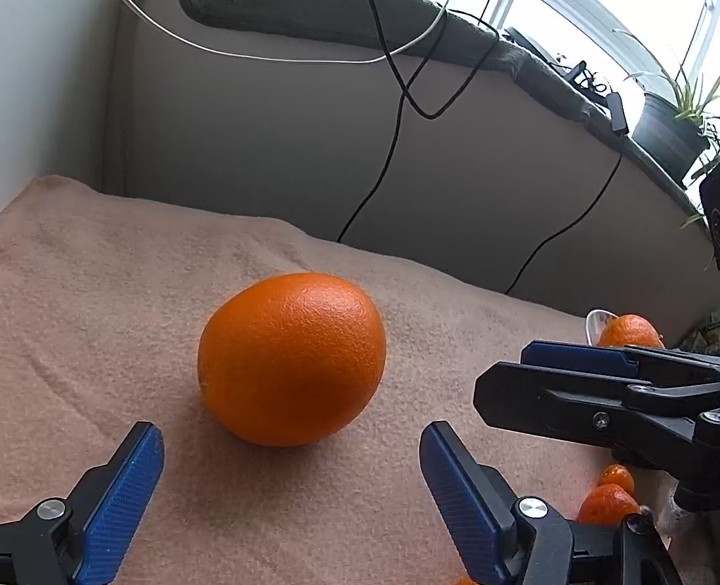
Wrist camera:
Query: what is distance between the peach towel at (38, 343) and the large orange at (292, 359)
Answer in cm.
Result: 11.3
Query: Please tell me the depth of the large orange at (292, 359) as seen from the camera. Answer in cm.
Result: 12.4
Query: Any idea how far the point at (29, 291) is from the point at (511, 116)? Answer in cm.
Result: 42.4
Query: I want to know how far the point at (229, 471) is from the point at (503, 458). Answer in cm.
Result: 14.2
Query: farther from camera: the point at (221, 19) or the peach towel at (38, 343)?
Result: point at (221, 19)
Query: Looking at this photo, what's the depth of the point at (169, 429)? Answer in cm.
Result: 13.4
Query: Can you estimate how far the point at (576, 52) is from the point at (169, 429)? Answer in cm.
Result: 146.2
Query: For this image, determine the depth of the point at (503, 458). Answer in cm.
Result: 19.4
